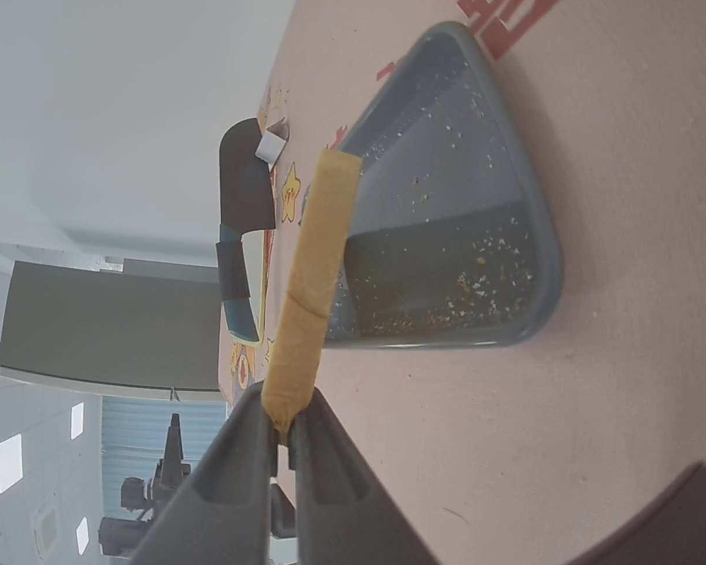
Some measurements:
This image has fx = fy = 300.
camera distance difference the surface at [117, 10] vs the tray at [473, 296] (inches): 5.6
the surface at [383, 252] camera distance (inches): 5.6
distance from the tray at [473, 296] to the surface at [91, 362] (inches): 53.5
